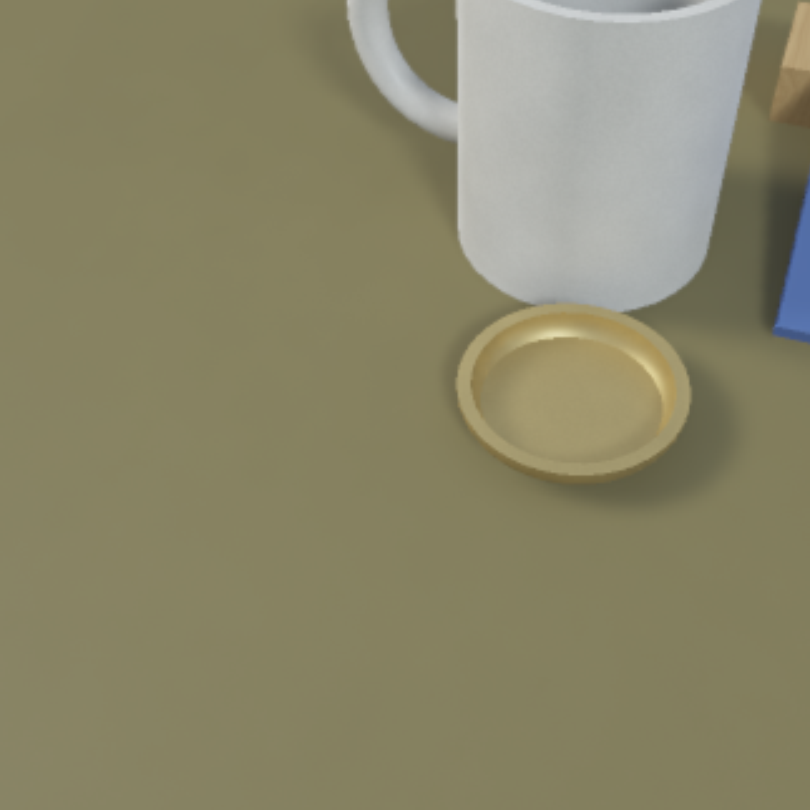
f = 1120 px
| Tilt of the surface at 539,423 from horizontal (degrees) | 0 degrees |
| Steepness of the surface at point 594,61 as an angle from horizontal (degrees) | 90 degrees |
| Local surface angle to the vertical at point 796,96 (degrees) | 0 degrees |
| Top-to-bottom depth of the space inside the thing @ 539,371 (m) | 0.006m |
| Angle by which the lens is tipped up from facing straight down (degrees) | 42 degrees |
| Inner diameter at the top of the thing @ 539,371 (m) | 0.045m |
